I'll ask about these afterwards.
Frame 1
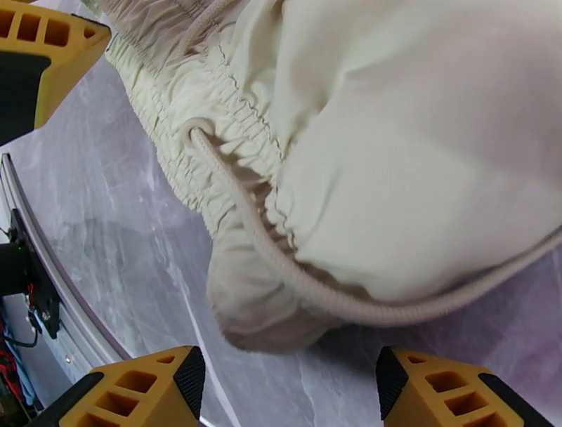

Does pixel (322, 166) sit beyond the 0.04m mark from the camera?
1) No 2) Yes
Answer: 2) Yes
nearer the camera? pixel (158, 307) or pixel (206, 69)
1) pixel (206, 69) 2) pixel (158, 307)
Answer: 1) pixel (206, 69)
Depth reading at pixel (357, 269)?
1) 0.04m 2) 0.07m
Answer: 2) 0.07m
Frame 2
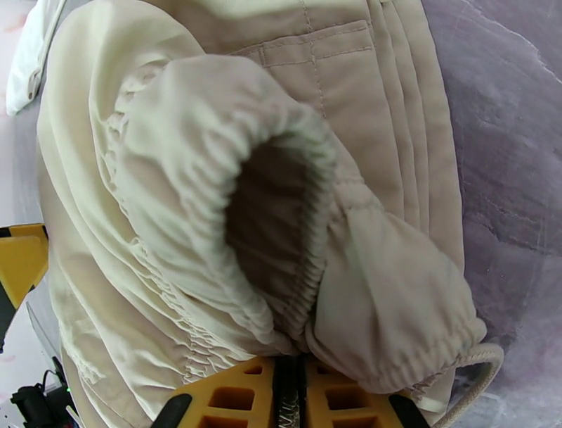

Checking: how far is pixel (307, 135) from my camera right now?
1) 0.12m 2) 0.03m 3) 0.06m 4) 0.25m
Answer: 3) 0.06m
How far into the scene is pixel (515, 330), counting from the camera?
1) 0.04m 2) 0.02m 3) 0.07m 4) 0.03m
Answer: 3) 0.07m
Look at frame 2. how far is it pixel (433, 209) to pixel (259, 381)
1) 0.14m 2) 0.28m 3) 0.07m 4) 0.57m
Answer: 3) 0.07m
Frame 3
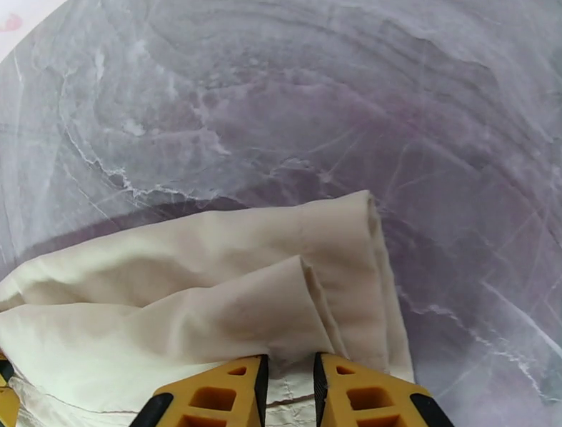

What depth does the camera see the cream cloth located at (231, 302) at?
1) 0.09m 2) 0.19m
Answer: 1) 0.09m
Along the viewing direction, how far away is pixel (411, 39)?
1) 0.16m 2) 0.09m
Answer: 2) 0.09m
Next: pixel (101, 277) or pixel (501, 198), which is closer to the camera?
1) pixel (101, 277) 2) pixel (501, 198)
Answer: 2) pixel (501, 198)
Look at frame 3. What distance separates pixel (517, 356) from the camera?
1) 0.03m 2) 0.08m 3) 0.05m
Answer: 2) 0.08m
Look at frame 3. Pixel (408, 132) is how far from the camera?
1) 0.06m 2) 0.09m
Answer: 2) 0.09m
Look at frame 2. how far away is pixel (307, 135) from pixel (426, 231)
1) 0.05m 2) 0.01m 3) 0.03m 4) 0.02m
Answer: 1) 0.05m
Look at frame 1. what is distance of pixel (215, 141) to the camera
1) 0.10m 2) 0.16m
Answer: 1) 0.10m
